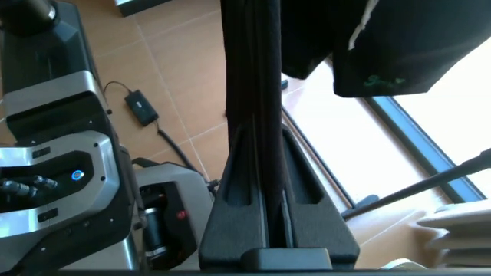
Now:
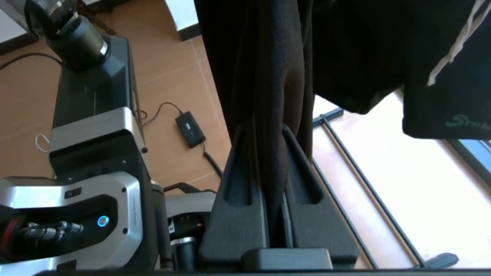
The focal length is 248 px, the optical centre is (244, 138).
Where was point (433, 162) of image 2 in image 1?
[361, 124]
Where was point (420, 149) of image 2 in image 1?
[351, 115]
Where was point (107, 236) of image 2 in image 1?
[85, 186]
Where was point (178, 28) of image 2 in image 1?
[118, 3]
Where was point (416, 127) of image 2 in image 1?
[343, 88]
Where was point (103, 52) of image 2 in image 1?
[51, 16]
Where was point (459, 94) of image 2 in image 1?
[372, 57]
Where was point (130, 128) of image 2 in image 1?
[94, 90]
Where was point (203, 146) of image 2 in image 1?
[157, 123]
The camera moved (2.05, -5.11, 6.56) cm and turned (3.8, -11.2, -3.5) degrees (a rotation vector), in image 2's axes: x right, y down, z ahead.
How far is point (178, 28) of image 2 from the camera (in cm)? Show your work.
Same point in image 1: (118, 3)
Lens distortion: small
Without the rotation = (118, 3) rotated by (-3.8, 11.2, 3.5) degrees = (184, 27)
Shift in x = 184 - 178 = 6 px, too small to triangulate
Depth by eye ≈ 174.2 cm
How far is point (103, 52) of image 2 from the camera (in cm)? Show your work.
Same point in image 1: (51, 16)
Lens distortion: small
Without the rotation = (51, 16) rotated by (-3.8, 11.2, 3.5) degrees = (129, 40)
Shift in x = 129 - 103 = 26 px
Pixels from centre = 129 - 244 = -115 px
Depth = (focal length · move right - pixels from centre · move ahead) / shift = (248 · 2.05 - (-115) · 6.56) / 26 = (508.4 - (-754.4)) / 26 = 1262.8 / 26 = 48.6 cm
